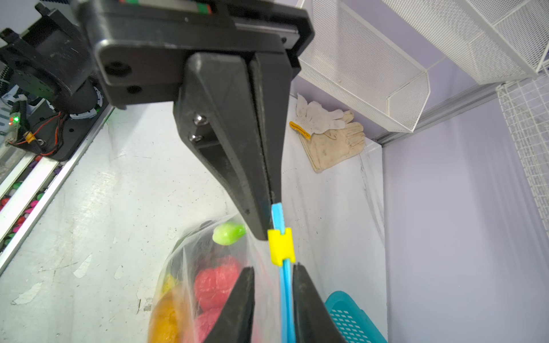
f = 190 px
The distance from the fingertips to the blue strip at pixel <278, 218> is 2.8 centimetres.
